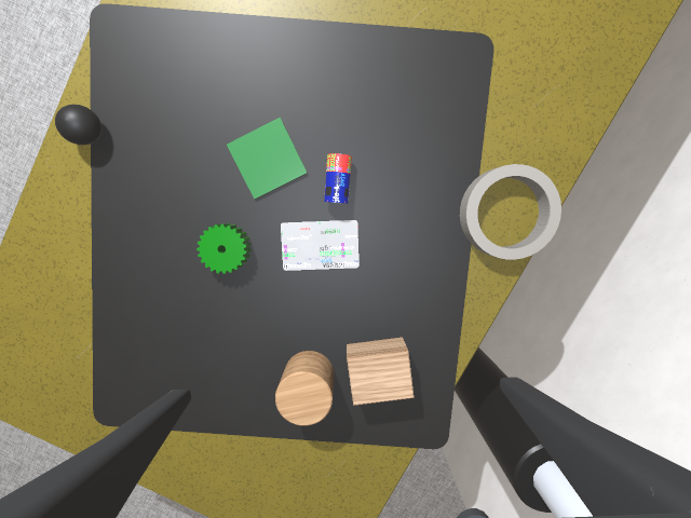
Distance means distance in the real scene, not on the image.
The straight-line distance between pixel (366, 389) and pixel (584, 307) is 22 inches.
Along the camera's viewing axis, the ball @ (78, 124) is 15 inches out.
Taking depth into account, pixel (518, 161) and the battery @ (338, 178) are 8 inches apart.
Straight-line distance, pixel (180, 351) to pixel (676, 55): 47 inches.
The camera is separated from the block @ (379, 371) by 16 inches.
The card @ (320, 245) appears at a camera distance of 17 inches.
The camera is separated from the cylinder @ (306, 389) by 15 inches.
The estimated depth of pixel (676, 55) from the camera is 34 inches.
